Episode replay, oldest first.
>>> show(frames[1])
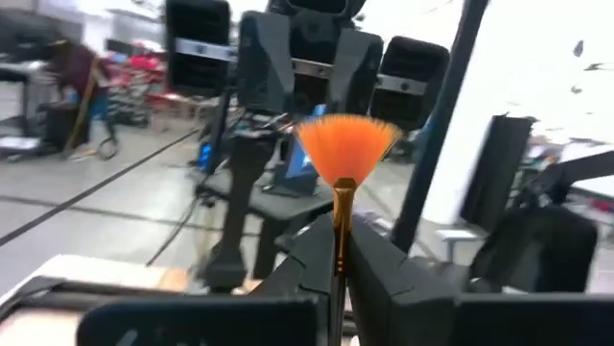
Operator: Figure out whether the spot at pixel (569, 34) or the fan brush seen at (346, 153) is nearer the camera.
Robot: The fan brush seen at (346, 153)
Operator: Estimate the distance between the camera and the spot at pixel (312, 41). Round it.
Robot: 0.2 meters
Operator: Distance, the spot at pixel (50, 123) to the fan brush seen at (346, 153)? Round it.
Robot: 4.8 meters
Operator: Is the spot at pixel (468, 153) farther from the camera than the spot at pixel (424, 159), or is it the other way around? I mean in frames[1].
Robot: The spot at pixel (468, 153)
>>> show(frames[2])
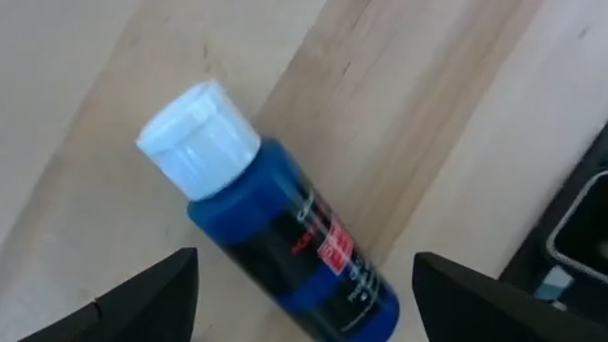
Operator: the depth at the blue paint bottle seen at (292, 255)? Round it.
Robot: 0.1 meters
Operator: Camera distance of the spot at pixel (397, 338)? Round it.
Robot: 0.2 meters
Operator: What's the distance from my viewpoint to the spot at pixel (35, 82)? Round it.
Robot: 0.1 meters
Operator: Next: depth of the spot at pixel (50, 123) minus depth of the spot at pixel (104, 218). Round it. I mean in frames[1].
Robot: 0.9 meters
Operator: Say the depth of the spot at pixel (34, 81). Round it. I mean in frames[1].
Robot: 3.5 meters
